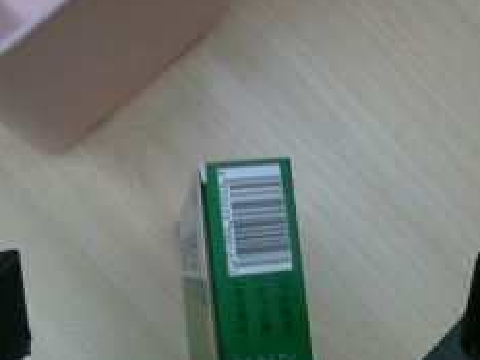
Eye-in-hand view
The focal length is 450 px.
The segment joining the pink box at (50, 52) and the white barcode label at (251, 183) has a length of 9 cm.
